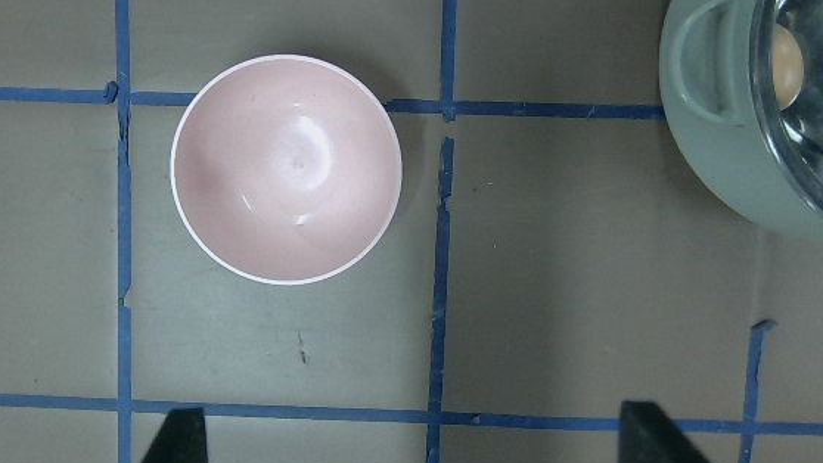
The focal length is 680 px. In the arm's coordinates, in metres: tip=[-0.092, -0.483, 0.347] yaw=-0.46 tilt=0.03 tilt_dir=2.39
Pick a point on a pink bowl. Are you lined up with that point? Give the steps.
Pink bowl: at (286, 168)
Where the gripper would land: (386, 225)
Gap right in the picture ≈ -0.072 m
Gap up in the picture ≈ 0.032 m
Picture right, in the arm's axes = (cos(yaw), sin(yaw)) = (cos(-0.46), sin(-0.46)) = (0.896, -0.444)
Picture up, in the arm's axes = (-sin(yaw), cos(yaw)) = (0.444, 0.896)
Move = gap right × picture right + gap up × picture up = -0.072 × (0.896, -0.444) + 0.032 × (0.444, 0.896) = (-0.050, 0.061) m
New position = tip + move = (-0.092, -0.483) + (-0.050, 0.061) = (-0.142, -0.422) m
Length of the move = √((-0.050)² + 0.061²) = 0.079 m
Lined up (within 0.02 m)? 0.079 ≥ 0.02, so no
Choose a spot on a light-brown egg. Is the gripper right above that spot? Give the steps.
Light-brown egg: at (785, 50)
Where the gripper would land: (386, 225)
Gap right in the picture ≈ 0.246 m
Gap up in the picture ≈ 0.109 m
Picture right, in the arm's axes = (cos(yaw), sin(yaw)) = (cos(-0.46), sin(-0.46)) = (0.896, -0.444)
Picture up, in the arm's axes = (-sin(yaw), cos(yaw)) = (0.444, 0.896)
Move = gap right × picture right + gap up × picture up = 0.246 × (0.896, -0.444) + 0.109 × (0.444, 0.896) = (0.269, -0.012) m
New position = tip + move = (-0.092, -0.483) + (0.269, -0.012) = (0.177, -0.495) m
Length of the move = √(0.269² + (-0.012)²) = 0.269 m
Lined up (within 0.02 m)? 0.269 ≥ 0.02, so no
